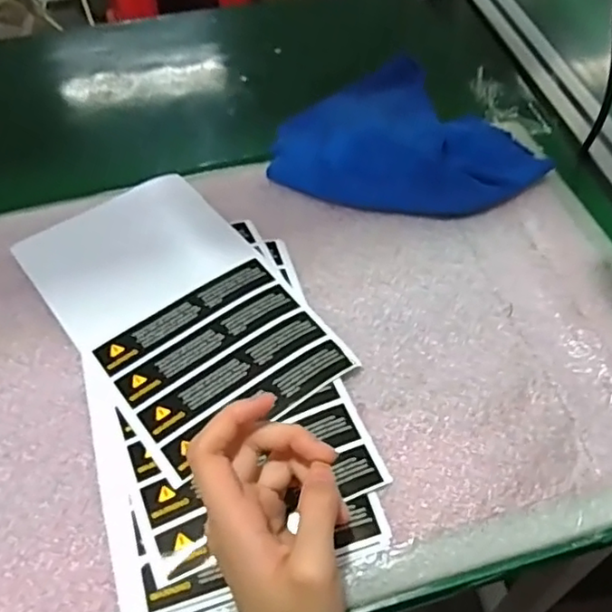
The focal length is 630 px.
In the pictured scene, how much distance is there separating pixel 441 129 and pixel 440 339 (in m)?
0.188

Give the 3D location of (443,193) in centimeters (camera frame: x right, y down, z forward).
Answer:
(10.1, -8.2, 46.0)

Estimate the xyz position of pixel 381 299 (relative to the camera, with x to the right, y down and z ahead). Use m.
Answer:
(0.051, -0.004, 0.417)

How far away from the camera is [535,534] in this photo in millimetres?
319

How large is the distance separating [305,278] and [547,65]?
343mm

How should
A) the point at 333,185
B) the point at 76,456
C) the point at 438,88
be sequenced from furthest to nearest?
the point at 438,88
the point at 333,185
the point at 76,456

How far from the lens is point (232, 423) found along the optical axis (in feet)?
0.909

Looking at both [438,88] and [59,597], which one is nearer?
[59,597]

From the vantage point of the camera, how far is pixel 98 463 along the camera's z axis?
0.356 metres

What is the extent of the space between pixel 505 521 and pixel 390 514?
6.2cm

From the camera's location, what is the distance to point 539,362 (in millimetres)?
375

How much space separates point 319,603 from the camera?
9.84 inches

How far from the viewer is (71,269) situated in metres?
0.443

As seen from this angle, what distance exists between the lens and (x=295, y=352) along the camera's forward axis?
15.12 inches

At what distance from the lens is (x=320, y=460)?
28.9 cm

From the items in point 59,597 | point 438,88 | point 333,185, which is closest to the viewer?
point 59,597

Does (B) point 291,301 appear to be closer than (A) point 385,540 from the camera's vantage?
No

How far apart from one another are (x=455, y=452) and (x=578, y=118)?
34.4 cm

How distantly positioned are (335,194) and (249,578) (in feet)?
0.975

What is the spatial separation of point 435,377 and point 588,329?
0.349 ft

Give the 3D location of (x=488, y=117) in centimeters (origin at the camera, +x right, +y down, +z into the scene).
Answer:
(15.8, -16.2, 54.5)

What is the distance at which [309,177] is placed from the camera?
1.585 feet

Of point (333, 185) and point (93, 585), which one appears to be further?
point (333, 185)
